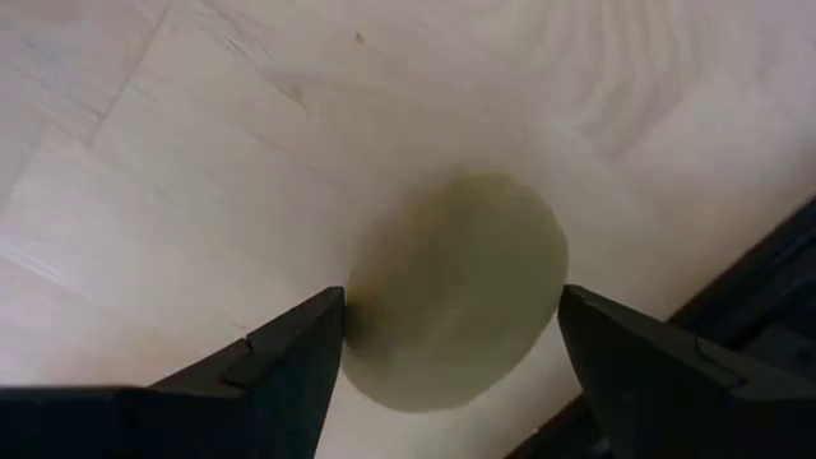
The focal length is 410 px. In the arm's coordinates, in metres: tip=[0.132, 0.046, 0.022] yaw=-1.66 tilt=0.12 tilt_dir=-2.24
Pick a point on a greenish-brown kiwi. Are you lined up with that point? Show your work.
Greenish-brown kiwi: pixel (460, 293)
Where the gripper would land: (450, 301)
Error right in the picture ≈ 0.003 m
Error up in the picture ≈ 0.000 m
Picture right, in the arm's axes = (cos(yaw), sin(yaw)) = (cos(-1.66), sin(-1.66)) = (-0.089, -0.996)
Picture up, in the arm's axes = (-sin(yaw), cos(yaw)) = (0.996, -0.089)
Move = error right × picture right + error up × picture up = 0.003 × (-0.089, -0.996) + 0.000 × (0.996, -0.089) = (0.000, -0.003) m
New position = tip + move = (0.132, 0.046) + (0.000, -0.003) = (0.132, 0.043) m
Distance to move = √(0.000² + (-0.003)²) = 0.003 m
Lined up (within 0.02 m)? 0.003 < 0.02, so yes
